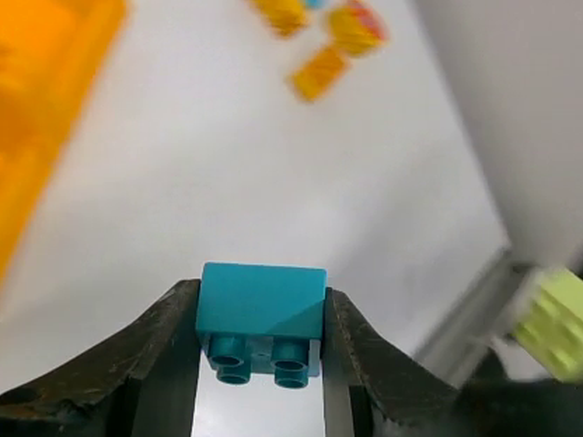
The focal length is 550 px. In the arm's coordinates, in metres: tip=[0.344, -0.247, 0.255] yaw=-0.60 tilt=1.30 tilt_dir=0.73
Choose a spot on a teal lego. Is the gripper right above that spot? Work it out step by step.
Teal lego: pixel (259, 315)
Going straight down, the gripper lands at: (260, 299)
Gap right in the picture ≈ -0.009 m
Gap up in the picture ≈ -0.007 m
Picture right, in the arm's axes = (cos(yaw), sin(yaw)) = (cos(-0.60), sin(-0.60)) = (0.825, -0.565)
Picture up, in the arm's axes = (-sin(yaw), cos(yaw)) = (0.565, 0.825)
Move = gap right · picture right + gap up · picture up = -0.009 · (0.825, -0.565) + (-0.007) · (0.565, 0.825) = (-0.011, -0.001) m
Goal = tip + move = (0.344, -0.247) + (-0.011, -0.001) = (0.333, -0.248) m
Distance to move = √((-0.011)² + (-0.001)²) = 0.011 m
Lined up (within 0.02 m)? 0.011 < 0.02, so yes
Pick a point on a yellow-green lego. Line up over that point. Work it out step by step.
Yellow-green lego: pixel (573, 331)
Going straight down, the gripper lands at: (260, 299)
Gap right in the picture ≈ 0.145 m
Gap up in the picture ≈ 0.005 m (as if seen from straight overhead; perspective puts the point's pixel below the landing spot)
Picture right, in the arm's axes = (cos(yaw), sin(yaw)) = (cos(-0.60), sin(-0.60)) = (0.825, -0.565)
Picture up, in the arm's axes = (-sin(yaw), cos(yaw)) = (0.565, 0.825)
Move = gap right · picture right + gap up · picture up = 0.145 · (0.825, -0.565) + 0.005 · (0.565, 0.825) = (0.122, -0.078) m
Goal = tip + move = (0.344, -0.247) + (0.122, -0.078) = (0.466, -0.325) m
Distance to move = √(0.122² + (-0.078)²) = 0.145 m
Already lined up (within 0.02 m)? 0.145 ≥ 0.02, so no
